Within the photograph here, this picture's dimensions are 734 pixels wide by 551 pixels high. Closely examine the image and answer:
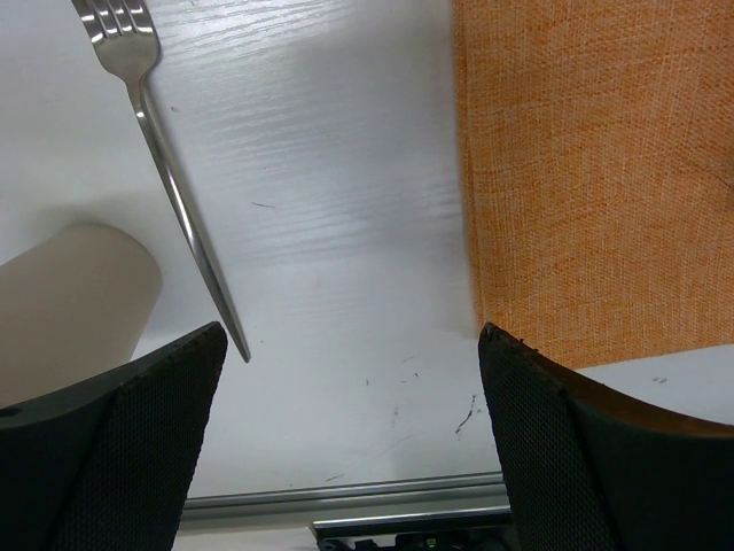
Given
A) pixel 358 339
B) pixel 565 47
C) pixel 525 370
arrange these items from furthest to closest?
pixel 358 339 > pixel 565 47 > pixel 525 370

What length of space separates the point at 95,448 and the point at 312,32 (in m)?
0.166

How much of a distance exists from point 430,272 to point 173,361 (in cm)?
15.8

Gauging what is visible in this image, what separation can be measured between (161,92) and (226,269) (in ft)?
0.302

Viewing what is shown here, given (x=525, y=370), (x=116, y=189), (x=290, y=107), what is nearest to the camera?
(x=525, y=370)

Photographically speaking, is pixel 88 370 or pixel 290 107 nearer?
pixel 88 370

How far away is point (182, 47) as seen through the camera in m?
0.184

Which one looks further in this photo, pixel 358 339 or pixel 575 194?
pixel 358 339

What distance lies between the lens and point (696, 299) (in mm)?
223

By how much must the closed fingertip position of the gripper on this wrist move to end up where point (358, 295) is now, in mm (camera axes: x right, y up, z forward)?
(1, 8, 104)

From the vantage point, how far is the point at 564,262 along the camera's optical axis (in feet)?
0.691

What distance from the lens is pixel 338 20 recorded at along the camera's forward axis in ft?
0.581

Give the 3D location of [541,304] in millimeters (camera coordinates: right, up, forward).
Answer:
(85, -12, 218)

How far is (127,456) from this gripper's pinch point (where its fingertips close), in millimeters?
75

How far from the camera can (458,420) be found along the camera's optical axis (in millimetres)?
313

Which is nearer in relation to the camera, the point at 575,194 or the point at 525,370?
the point at 525,370

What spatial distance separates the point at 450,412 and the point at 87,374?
0.721ft

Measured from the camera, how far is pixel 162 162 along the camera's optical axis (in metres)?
0.207

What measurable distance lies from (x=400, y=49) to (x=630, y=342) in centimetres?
18.2

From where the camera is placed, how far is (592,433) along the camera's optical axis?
7.3cm

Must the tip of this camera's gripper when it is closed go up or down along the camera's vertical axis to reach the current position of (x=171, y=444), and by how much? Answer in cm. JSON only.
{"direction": "down", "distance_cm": 2.4}

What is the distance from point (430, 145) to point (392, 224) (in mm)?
43

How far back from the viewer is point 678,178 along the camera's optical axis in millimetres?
197

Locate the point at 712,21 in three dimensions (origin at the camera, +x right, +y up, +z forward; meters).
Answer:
(0.129, 0.096, 0.167)

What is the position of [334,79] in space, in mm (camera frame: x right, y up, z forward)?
(-14, 84, 190)

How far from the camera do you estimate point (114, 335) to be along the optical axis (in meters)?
0.198

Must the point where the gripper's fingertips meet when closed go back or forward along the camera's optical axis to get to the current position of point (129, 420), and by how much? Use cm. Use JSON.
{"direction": "back", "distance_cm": 5.9}
